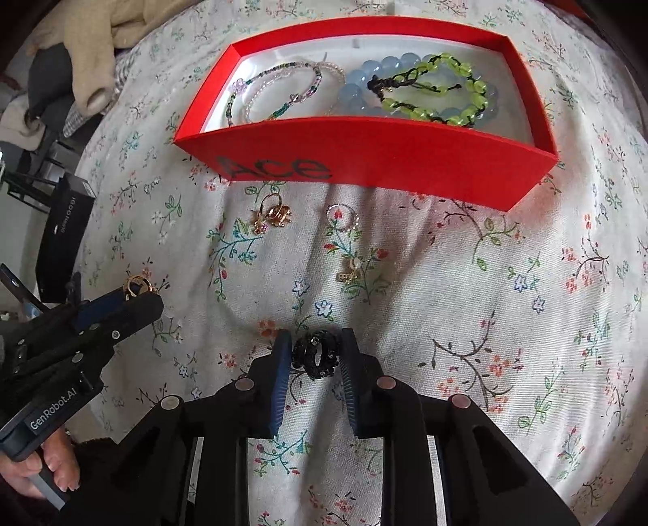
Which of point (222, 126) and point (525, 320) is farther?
point (222, 126)

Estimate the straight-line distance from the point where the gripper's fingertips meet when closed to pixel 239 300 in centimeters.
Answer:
4.9

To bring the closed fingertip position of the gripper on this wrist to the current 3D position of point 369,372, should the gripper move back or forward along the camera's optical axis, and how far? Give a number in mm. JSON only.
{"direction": "back", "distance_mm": 51}

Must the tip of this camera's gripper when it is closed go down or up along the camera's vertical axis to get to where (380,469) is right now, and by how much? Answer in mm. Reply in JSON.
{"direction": "down", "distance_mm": 65}

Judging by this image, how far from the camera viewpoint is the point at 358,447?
103mm

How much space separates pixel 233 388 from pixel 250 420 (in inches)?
0.54

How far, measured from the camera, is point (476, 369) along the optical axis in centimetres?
9.7

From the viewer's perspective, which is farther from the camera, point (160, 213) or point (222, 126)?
point (160, 213)

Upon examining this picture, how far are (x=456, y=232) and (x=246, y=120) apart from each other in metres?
0.123

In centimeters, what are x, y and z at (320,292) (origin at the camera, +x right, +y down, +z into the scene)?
(0.2, 0.9, 12.1)

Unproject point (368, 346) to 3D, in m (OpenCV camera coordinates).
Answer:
(0.025, 0.034, 0.113)

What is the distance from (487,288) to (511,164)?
0.200ft

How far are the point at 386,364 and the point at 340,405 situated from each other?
1.24 inches

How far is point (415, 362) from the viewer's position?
0.344 feet

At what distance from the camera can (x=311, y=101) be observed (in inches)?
3.96

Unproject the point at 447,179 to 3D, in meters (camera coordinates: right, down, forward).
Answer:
(0.060, -0.043, 0.097)

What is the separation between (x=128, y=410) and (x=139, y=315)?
121mm

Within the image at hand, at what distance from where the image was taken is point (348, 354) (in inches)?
3.49

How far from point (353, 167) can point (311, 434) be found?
0.138 m

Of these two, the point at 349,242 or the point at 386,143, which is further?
the point at 349,242

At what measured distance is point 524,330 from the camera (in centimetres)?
9.2

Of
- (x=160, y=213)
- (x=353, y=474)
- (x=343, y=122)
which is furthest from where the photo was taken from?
(x=160, y=213)

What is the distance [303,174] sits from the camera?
0.126 metres

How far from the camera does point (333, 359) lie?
0.334ft

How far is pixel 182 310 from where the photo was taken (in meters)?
0.142

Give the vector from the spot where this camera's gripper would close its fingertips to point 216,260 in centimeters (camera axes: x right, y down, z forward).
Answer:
(-6.1, -4.5, 1.1)

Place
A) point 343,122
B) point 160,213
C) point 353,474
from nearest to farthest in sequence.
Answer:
point 343,122
point 353,474
point 160,213
